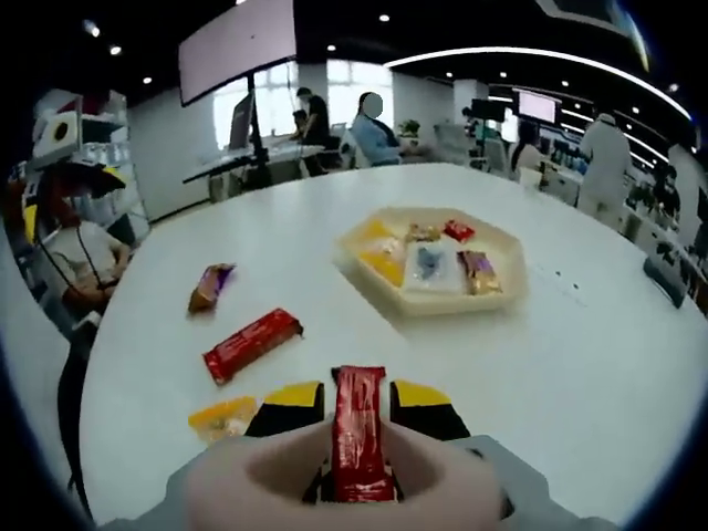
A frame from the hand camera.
the surface at <288, 129> → the surface at <264, 383> length (centimetres): 478
the surface at <351, 233> vs the surface at <518, 284> nearer: surface at <518, 284>
the surface at <277, 151> observed depth (centimetres): 201
deeper of the surface at <288, 129> and the surface at <264, 383>: surface at <288, 129>
nearer item, the surface at <248, 274> vs the surface at <425, 214>: surface at <248, 274>
3D distance between the surface at <425, 214> and the surface at <248, 274> (centimetres): 25
